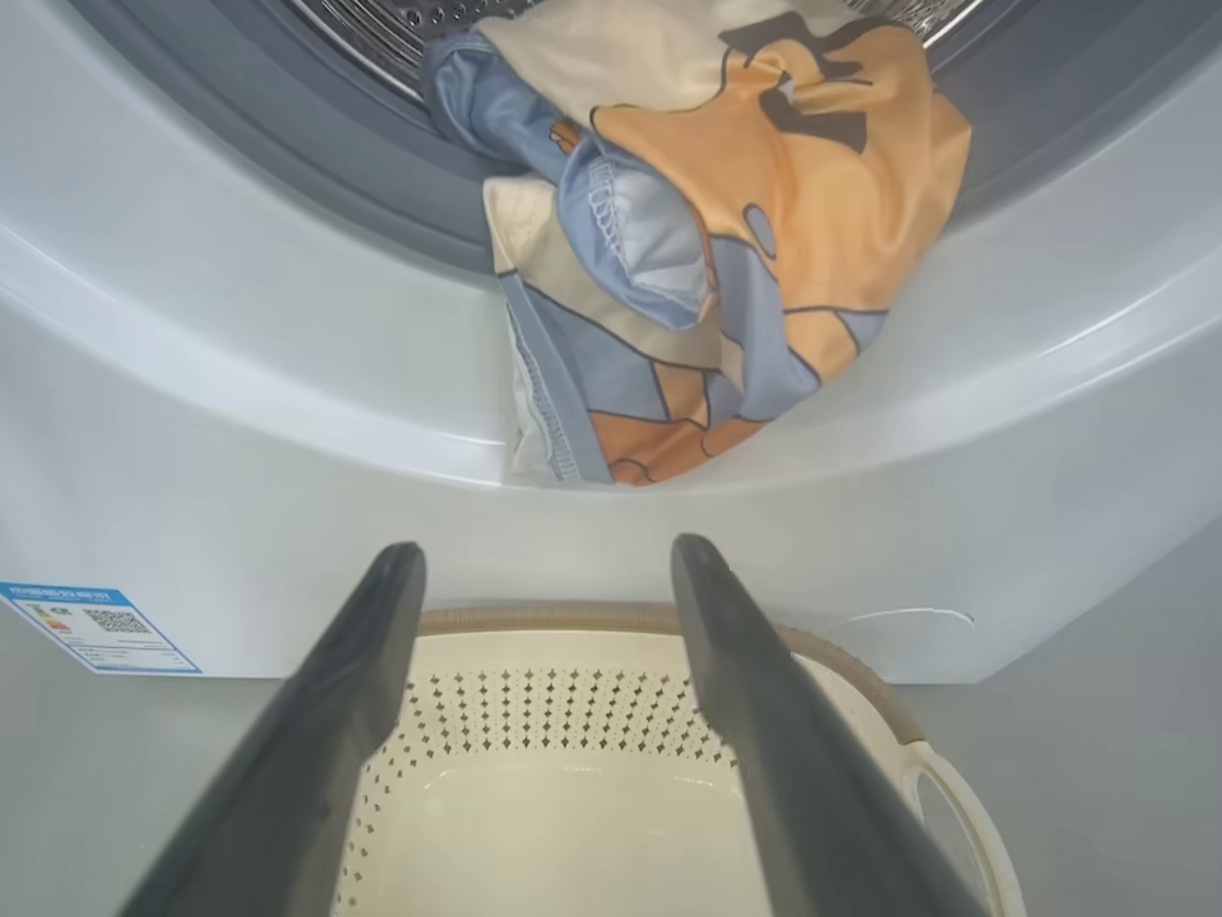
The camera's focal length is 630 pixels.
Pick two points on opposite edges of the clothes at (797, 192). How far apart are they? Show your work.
Real size ≈ 12.8 cm
Endpoints: (494, 268), (968, 151)
Size in pixels = √((968 - 494)² + (268 - 151)²) = 488 px
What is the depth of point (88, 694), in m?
0.396
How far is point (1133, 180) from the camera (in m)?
0.166
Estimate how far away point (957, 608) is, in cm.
31.7
